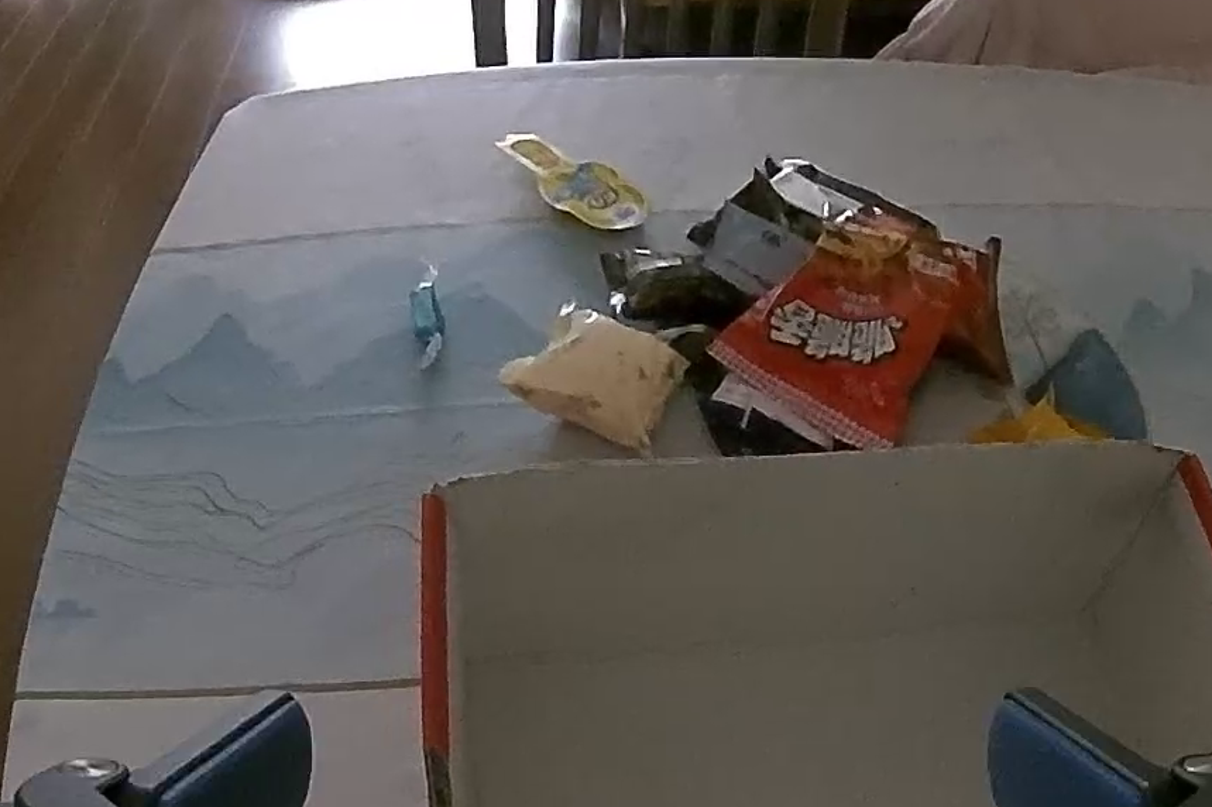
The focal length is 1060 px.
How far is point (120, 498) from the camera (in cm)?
45.3
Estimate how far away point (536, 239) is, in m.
0.588
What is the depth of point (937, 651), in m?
0.423
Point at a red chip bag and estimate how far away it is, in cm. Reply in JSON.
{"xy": [854, 347], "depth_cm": 48.1}
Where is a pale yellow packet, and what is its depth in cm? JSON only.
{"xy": [593, 383], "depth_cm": 47.7}
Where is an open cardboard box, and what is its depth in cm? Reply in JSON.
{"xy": [804, 622], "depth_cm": 41.4}
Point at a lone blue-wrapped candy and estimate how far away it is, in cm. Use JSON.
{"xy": [423, 315], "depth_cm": 53.3}
